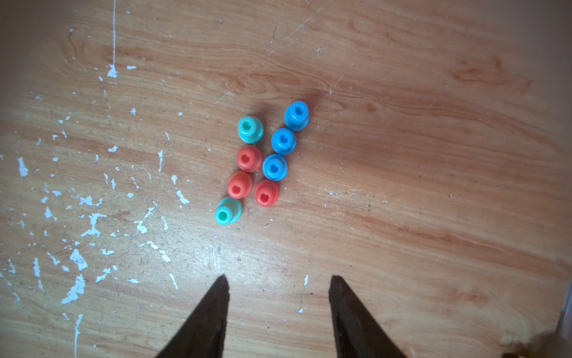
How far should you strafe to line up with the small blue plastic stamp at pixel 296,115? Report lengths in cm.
right 1.3 cm
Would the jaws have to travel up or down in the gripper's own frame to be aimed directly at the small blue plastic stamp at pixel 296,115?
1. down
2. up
2.
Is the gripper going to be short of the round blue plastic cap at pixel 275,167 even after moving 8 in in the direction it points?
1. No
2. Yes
1.
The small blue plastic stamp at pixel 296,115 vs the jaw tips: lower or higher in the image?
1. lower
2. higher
2.
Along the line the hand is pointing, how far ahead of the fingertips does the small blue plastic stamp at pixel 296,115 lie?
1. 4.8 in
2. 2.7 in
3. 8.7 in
1.
